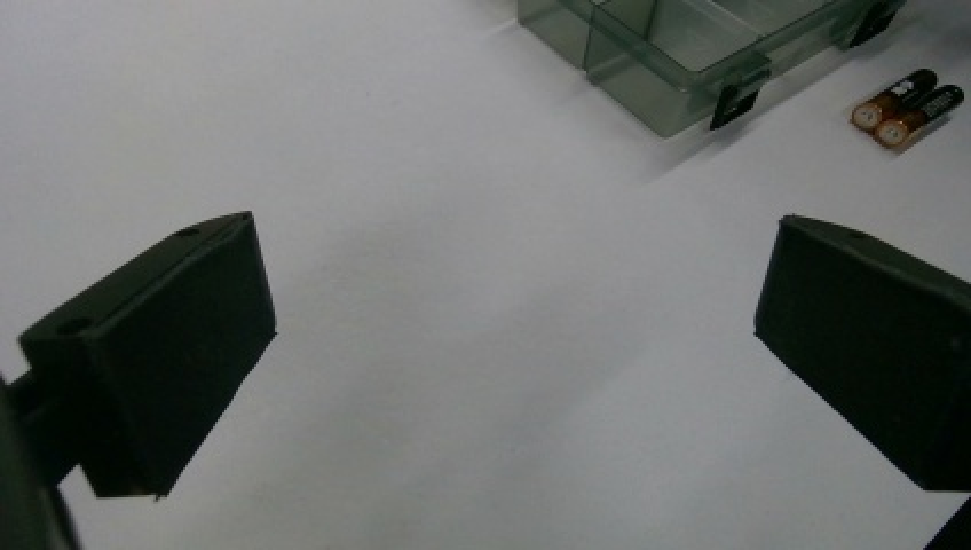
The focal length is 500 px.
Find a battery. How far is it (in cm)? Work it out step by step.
Pixel: (919, 83)
Opposite edges: (856, 124), (934, 73)
Size in pixels = sqrt((934 - 856)^2 + (124 - 73)^2) = 93 px
Real size: about 4.9 cm
Depth = focal length * real size / size in pixels = 500 * 4.9 / 93 = 26.3 cm
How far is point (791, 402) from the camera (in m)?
0.18
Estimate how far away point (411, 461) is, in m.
0.17
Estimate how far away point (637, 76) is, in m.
0.24
